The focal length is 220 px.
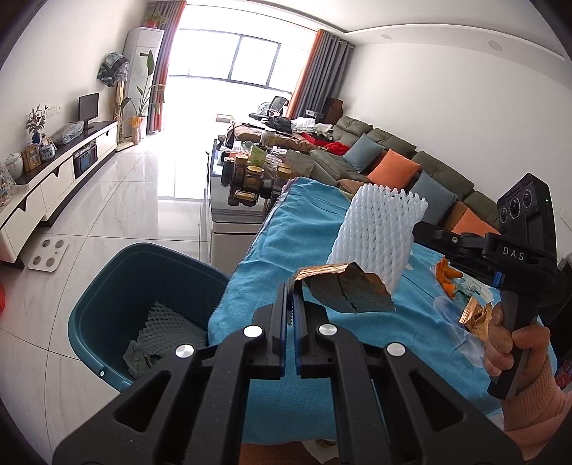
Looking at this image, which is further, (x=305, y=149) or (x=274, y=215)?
(x=305, y=149)

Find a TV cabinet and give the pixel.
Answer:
(61, 172)

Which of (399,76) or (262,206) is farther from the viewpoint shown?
(399,76)

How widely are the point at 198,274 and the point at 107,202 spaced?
1606mm

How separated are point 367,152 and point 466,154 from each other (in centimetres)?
103.3

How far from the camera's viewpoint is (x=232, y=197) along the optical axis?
104.8cm

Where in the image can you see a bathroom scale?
(48, 249)

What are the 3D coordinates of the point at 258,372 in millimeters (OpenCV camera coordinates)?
(-10, 49, 64)

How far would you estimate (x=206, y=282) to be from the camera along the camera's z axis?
29.7 cm

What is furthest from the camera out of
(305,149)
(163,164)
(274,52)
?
(274,52)

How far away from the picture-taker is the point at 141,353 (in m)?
0.239

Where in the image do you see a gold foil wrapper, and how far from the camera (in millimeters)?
[343, 292], 125 millimeters

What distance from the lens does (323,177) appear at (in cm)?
207.5

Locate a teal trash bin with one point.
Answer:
(107, 297)

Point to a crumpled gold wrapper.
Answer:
(477, 318)

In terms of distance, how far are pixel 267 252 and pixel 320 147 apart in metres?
2.433

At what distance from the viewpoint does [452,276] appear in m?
0.341

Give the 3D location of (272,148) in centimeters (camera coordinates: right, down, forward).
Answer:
(-13.6, -69.5, 176.5)

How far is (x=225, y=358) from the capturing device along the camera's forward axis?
60mm

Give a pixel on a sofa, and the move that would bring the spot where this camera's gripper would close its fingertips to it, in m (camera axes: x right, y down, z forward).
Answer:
(436, 169), offset (1.307, -0.576, 1.449)

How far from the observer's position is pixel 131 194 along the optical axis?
4.641 ft

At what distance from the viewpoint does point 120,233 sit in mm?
1085

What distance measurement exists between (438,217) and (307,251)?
61.28 inches
